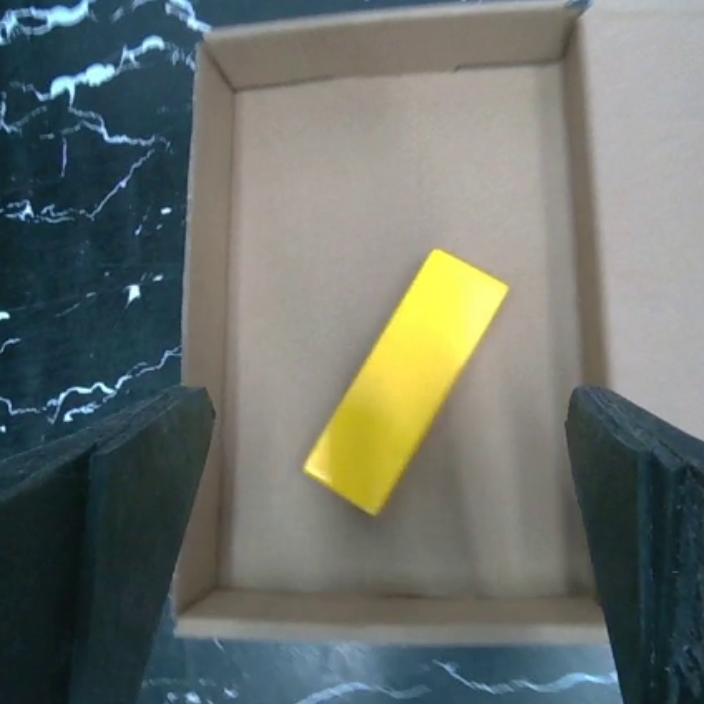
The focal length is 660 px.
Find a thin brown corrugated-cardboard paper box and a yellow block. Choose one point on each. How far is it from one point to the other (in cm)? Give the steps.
Thin brown corrugated-cardboard paper box: pixel (660, 158), depth ≈ 20.9 cm
Yellow block: pixel (379, 424), depth ≈ 21.3 cm
Offset across the image ≈ 12.5 cm
Depth offset = 21.3 - 20.9 = 0.4 cm
Total distance = √(offset across the image² + depth offset²) = √(12.5² + 0.4²) = 12.5 cm
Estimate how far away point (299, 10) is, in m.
0.265
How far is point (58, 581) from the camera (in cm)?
8.6
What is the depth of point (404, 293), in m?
0.236
